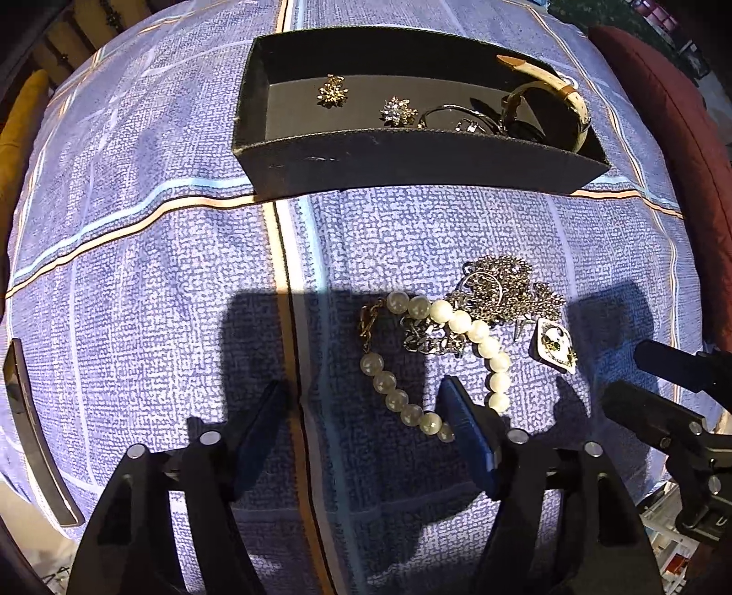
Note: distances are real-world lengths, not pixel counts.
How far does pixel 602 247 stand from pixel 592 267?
0.074ft

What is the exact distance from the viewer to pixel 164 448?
0.102m

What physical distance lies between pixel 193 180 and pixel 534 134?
8.33 inches

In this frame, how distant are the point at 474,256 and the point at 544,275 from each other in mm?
45

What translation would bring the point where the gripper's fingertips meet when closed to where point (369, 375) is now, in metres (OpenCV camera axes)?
(0.002, -0.006, -0.014)

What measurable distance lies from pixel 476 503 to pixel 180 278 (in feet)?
0.595

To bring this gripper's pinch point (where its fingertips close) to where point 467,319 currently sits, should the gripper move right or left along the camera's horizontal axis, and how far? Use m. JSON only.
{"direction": "right", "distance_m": 0.043}

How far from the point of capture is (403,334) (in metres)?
0.121

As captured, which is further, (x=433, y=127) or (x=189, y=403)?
(x=433, y=127)

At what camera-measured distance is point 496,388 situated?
0.381ft

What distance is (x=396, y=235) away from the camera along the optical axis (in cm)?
12.8

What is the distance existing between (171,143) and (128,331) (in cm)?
11.5

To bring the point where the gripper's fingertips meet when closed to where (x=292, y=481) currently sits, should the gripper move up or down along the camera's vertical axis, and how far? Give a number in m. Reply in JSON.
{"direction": "down", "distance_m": 0.042}

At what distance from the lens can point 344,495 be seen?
4.01 inches

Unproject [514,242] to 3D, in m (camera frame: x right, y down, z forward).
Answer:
(0.080, -0.035, 0.133)

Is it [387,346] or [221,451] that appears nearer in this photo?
[221,451]

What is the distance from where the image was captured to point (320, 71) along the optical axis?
0.429 feet

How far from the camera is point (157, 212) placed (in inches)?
4.57

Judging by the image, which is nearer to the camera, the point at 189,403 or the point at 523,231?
the point at 189,403

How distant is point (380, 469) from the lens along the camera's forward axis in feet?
0.355

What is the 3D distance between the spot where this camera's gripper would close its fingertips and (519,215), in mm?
124

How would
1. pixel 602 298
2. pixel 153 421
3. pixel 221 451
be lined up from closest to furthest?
pixel 221 451, pixel 153 421, pixel 602 298

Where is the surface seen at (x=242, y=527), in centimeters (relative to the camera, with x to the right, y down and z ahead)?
(-6.0, 10.7, 9.6)

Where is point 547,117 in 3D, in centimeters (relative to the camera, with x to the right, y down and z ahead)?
(13.4, -14.1, 13.8)

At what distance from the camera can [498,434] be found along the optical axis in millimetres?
74

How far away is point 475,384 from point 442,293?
0.045 metres

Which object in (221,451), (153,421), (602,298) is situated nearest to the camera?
(221,451)
